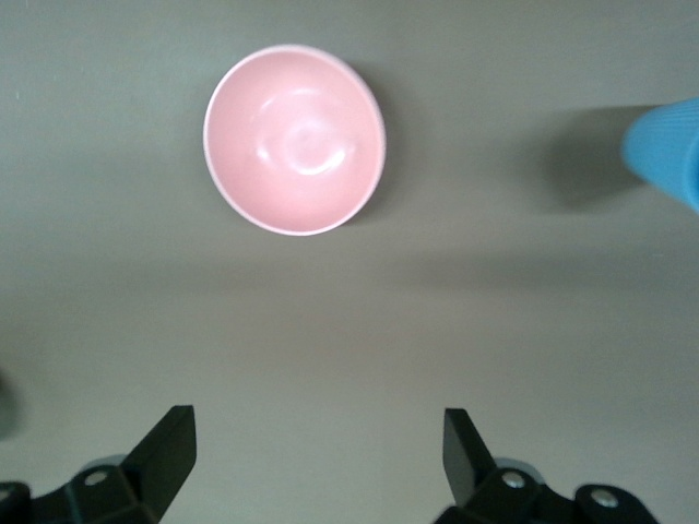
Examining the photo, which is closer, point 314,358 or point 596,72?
point 596,72

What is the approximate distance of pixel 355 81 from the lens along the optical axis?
0.962 ft

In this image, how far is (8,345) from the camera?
0.481 metres

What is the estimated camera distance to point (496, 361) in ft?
1.386

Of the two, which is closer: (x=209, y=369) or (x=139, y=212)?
(x=139, y=212)

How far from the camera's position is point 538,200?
0.363 metres

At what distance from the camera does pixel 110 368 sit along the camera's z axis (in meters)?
0.477

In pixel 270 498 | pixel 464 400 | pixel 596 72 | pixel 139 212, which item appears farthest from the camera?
pixel 270 498

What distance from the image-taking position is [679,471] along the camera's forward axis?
445 mm

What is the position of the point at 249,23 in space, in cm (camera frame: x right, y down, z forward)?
(-8.2, -19.3, 33.6)

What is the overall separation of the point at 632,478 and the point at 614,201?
0.315 m

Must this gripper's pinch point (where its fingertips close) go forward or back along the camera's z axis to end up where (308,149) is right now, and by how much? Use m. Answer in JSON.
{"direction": "forward", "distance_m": 0.193}

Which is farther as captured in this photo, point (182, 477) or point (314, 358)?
point (314, 358)

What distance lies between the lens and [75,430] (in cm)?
51.8

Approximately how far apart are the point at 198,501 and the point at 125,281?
31.0 centimetres

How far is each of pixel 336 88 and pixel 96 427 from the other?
0.489 meters

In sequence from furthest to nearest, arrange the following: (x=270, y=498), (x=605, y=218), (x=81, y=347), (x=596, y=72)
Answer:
(x=270, y=498) → (x=81, y=347) → (x=605, y=218) → (x=596, y=72)

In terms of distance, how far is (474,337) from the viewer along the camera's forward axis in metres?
0.416

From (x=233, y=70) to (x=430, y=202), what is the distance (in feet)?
0.625

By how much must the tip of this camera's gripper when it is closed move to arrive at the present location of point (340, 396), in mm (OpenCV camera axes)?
(-2, 85, 294)

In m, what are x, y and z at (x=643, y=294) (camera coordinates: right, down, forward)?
(0.266, 0.028, 0.382)

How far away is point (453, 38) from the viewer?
12.84 inches

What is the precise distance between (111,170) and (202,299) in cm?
14.9

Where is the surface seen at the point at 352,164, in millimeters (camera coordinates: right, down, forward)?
(0, -81, 346)

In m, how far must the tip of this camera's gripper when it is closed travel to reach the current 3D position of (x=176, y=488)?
0.056

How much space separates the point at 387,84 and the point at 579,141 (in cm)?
16.4

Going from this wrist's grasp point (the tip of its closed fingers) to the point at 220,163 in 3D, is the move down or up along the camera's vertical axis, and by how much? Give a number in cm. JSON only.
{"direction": "up", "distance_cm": 13.9}
